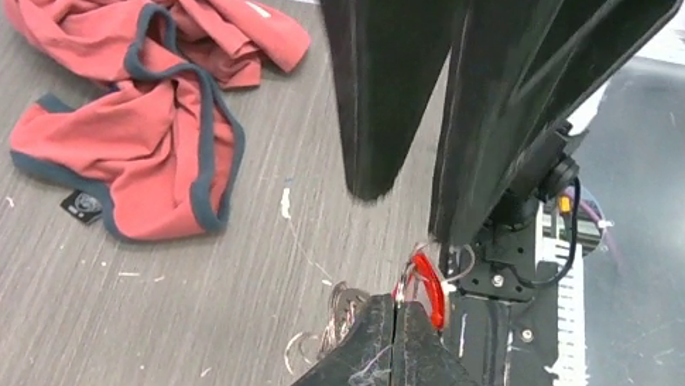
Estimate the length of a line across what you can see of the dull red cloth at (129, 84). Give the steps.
Real size ≈ 23.4 cm
Edges: (20, 32), (242, 138)
Size in the image = √((242 − 20)² + (138 − 32)²) = 246 px
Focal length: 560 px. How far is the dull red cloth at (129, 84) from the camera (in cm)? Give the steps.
Distance from the camera = focal length × real size / size in the image = 560 × 23.4 / 246 = 53.3 cm
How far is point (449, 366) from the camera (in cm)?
9.6
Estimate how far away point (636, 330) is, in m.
0.498
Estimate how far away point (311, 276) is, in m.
0.492
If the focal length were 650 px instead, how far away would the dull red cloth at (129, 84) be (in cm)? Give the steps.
Distance from the camera = focal length × real size / size in the image = 650 × 23.4 / 246 = 61.8 cm
